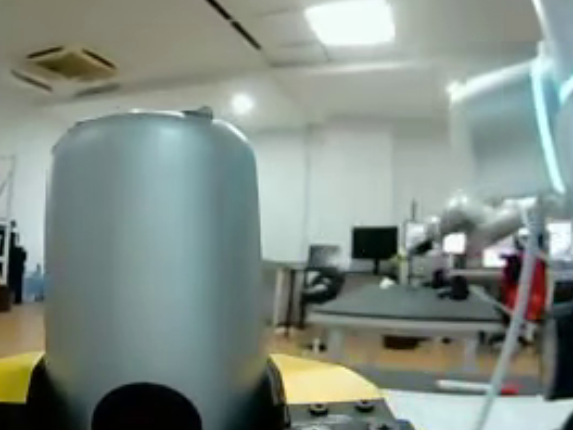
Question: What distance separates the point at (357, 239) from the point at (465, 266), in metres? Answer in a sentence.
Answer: The distance separating the point at (357, 239) and the point at (465, 266) is roughly 1.23m.

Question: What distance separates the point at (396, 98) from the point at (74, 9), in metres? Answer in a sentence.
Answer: The distance separating the point at (396, 98) and the point at (74, 9) is roughly 3.26m.

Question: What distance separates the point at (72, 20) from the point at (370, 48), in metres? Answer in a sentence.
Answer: The distance separating the point at (72, 20) and the point at (370, 48) is roughly 2.48m.

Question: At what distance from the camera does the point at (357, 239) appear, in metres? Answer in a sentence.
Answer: The z-distance from the camera to the point at (357, 239) is 4.80m.

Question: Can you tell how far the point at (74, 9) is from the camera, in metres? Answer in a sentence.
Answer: The point at (74, 9) is at a depth of 2.89m.

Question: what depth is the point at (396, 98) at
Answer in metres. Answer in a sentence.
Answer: Along the camera's viewing axis, the point at (396, 98) is 4.67m out.

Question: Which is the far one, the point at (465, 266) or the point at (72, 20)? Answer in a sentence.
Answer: Comparing how far the point at (465, 266) and the point at (72, 20) are from the camera, the farther is the point at (465, 266).

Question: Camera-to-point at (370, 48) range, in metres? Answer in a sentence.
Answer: Along the camera's viewing axis, the point at (370, 48) is 3.72m out.

